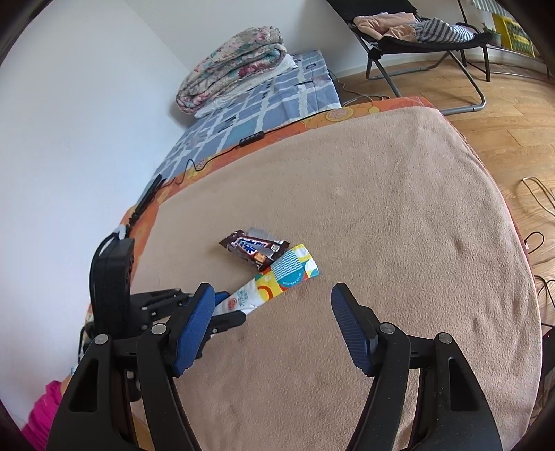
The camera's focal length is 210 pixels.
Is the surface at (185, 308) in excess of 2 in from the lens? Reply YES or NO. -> YES
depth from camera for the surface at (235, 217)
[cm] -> Roughly 33.4 cm from the viewpoint.
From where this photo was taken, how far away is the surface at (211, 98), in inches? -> Close to 41.7 in.
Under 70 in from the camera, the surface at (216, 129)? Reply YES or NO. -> YES
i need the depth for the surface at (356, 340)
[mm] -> 74 mm, roughly.
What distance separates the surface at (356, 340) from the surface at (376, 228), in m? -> About 0.162 m.
